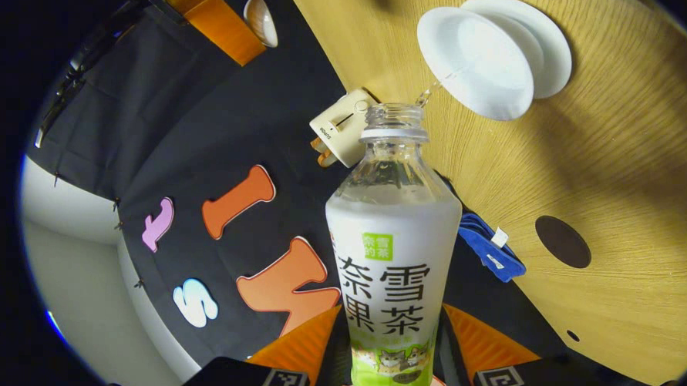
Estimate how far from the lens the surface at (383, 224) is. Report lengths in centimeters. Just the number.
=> 8.2
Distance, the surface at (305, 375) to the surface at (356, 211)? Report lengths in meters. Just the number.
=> 0.075
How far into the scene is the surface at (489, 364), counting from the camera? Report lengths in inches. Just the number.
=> 2.5
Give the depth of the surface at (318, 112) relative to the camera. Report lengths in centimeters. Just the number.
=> 74.7
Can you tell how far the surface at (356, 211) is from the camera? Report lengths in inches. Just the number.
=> 3.4
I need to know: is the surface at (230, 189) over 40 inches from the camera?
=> No
